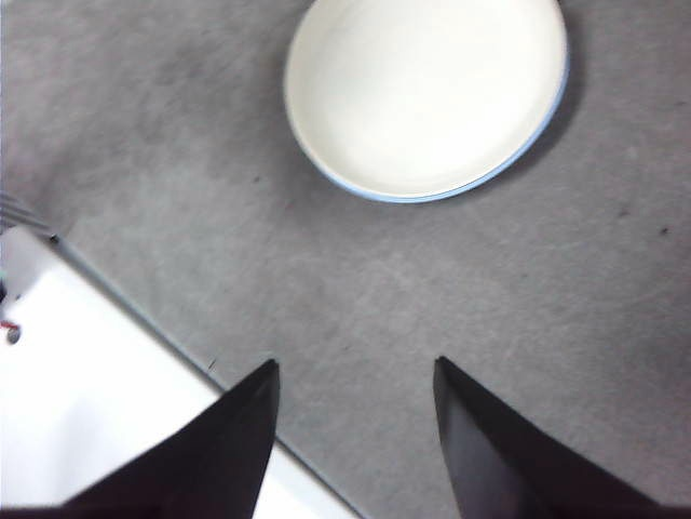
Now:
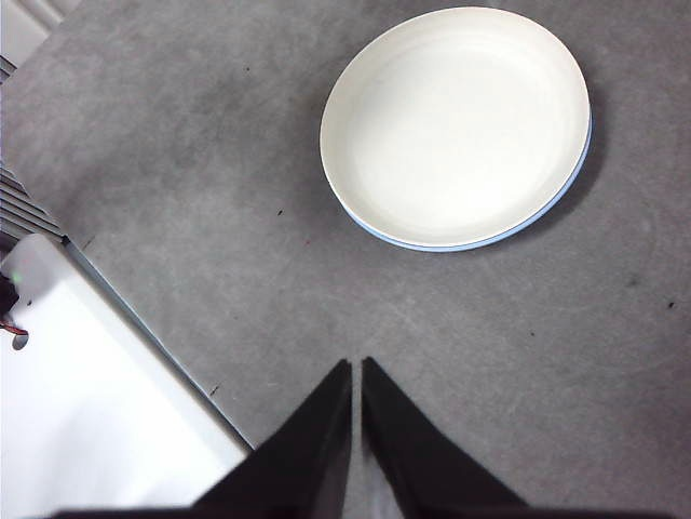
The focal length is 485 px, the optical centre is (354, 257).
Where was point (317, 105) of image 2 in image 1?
[282, 61]
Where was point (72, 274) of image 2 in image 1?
[56, 263]
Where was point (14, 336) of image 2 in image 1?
[7, 331]
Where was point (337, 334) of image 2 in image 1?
[327, 297]
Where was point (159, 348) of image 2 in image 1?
[151, 330]
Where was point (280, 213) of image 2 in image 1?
[256, 180]
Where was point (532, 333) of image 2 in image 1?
[524, 275]
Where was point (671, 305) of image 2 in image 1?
[664, 231]
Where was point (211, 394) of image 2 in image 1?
[208, 368]
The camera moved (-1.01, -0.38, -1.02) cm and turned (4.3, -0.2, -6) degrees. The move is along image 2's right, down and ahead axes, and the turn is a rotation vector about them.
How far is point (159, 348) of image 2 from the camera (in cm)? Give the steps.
Match in image 1: (151, 330)
Lens distortion: small
With the camera's turn undone = (151, 330) rotated by (-4.3, 0.2, 6) degrees = (142, 346)
Shift in x = 142 − 159 = -17 px
Pixels from centre = 142 − 354 = -212 px
Depth = (focal length × move right − pixels from centre × move ahead) / shift = (485 × (-1.01) − (-212) × (-1.02)) / (-17) = (-489.85 − 216.24) / (-17) = -706.09 / (-17) = 41.5 cm
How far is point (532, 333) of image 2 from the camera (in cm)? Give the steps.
Match in image 1: (524, 275)
Lens distortion: small
With the camera's turn undone = (524, 275) rotated by (-4.3, 0.2, 6) degrees = (522, 330)
Shift in x = 522 − 532 = -10 px
Pixels from centre = 522 − 354 = 168 px
Depth = (focal length × move right − pixels from centre × move ahead) / shift = (485 × (-1.01) − 168 × (-1.02)) / (-10) = (-489.85 − (-171.36)) / (-10) = -318.49 / (-10) = 31.8 cm
